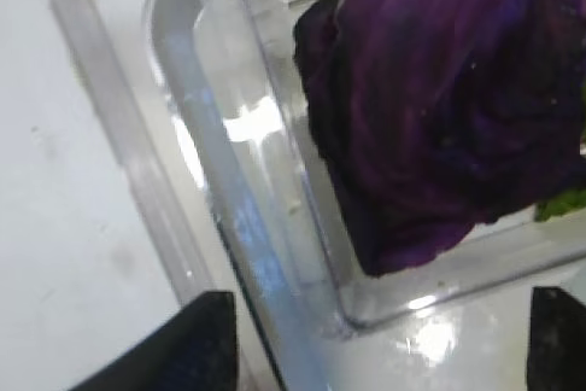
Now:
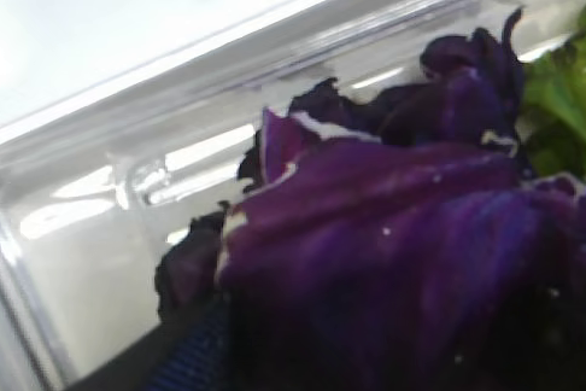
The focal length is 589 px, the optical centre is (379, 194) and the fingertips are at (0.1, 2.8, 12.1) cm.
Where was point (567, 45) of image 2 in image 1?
out of view
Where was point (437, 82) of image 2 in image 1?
out of view
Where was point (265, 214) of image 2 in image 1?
out of view
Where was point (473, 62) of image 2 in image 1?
out of view
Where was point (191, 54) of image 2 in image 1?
out of view
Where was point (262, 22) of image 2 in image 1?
out of view
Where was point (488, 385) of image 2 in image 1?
[496, 100]
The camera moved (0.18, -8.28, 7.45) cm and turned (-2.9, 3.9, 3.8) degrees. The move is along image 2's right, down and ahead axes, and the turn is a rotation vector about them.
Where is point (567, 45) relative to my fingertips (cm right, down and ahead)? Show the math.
In image 1: out of view, so can't triangulate
Estimated depth ≈ 14.5 cm
Right of the camera = (x - centre x) × depth / focal length = (567 - 379) × 14.5 / 589 = 4.6 cm
Down from the camera = (y - centre y) × depth / focal length = (45 - 194) × 14.5 / 589 = -3.7 cm
From the fingertips = (right, down, depth) - fingertips = (4.6, -3.7, 14.5) - (0.1, 2.8, 12.1) = (4.5, -6.5, 2.4) cm
Would closing now pinch that exact spot? no
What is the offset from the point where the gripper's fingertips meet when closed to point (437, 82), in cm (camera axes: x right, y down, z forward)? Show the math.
In image 1: out of view, so can't triangulate
Estimated depth ≈ 12.2 cm
Right of the camera = (x - centre x) × depth / focal length = (437 - 379) × 12.2 / 589 = 1.2 cm
Down from the camera = (y - centre y) × depth / focal length = (82 - 194) × 12.2 / 589 = -2.3 cm
From the fingertips = (right, down, depth) - fingertips = (1.2, -2.3, 12.2) - (0.1, 2.8, 12.1) = (1.1, -5.1, 0.1) cm
Would closing now pinch that exact spot? no
